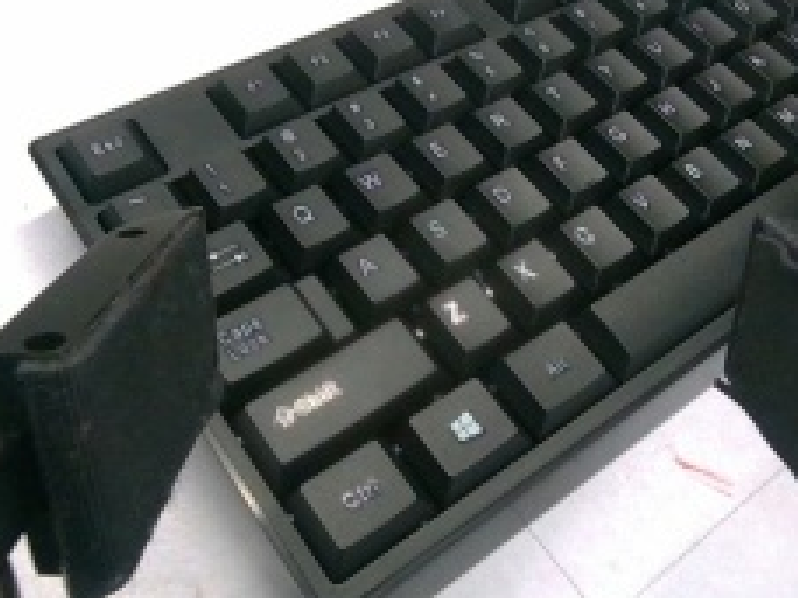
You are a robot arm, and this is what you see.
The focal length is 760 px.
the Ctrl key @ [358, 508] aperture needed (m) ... 0.02
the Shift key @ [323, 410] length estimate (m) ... 0.04
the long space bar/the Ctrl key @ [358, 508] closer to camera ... Ctrl key
